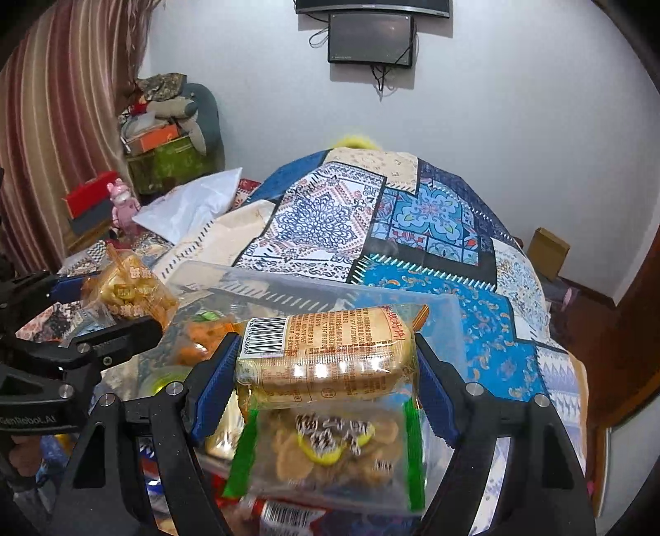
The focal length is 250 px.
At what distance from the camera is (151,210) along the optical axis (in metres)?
0.813

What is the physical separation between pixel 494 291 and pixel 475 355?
16.9 centimetres

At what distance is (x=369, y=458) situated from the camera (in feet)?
0.314

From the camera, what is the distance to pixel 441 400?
69mm

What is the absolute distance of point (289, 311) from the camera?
27.0 cm

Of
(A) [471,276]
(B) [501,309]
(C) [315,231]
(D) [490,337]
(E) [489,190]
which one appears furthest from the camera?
(E) [489,190]

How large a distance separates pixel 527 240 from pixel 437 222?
47.87 inches

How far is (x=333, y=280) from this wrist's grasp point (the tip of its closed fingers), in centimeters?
17.5

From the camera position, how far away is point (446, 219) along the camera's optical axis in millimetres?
411

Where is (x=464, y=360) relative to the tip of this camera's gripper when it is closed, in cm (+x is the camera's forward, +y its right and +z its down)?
(1.4, 9.2, 2.0)

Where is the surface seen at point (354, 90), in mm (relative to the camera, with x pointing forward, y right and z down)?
(1011, 154, -900)

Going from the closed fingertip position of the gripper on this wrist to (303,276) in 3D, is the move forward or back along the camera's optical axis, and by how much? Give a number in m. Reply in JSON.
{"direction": "forward", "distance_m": 0.182}

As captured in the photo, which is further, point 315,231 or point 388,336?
point 315,231

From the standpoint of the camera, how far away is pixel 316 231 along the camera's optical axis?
16.84 inches

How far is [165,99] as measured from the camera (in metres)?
1.137

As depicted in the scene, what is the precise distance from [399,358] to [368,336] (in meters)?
0.016

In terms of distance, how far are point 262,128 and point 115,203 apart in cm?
93.3

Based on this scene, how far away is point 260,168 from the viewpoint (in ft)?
4.858

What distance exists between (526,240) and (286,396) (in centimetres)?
158.9

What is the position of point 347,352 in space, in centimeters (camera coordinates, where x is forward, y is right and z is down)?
(9.9, 1.0, 3.1)

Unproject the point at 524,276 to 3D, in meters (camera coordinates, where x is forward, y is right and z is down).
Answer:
(0.354, 0.361, 0.004)

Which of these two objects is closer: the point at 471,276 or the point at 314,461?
the point at 314,461

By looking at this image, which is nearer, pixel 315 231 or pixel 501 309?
pixel 501 309

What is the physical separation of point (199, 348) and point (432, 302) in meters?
0.197

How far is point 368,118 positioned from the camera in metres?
1.088

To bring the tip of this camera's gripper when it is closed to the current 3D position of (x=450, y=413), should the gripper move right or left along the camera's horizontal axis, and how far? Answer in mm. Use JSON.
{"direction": "right", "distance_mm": 38}

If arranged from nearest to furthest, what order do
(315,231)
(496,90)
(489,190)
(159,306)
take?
(159,306)
(315,231)
(496,90)
(489,190)
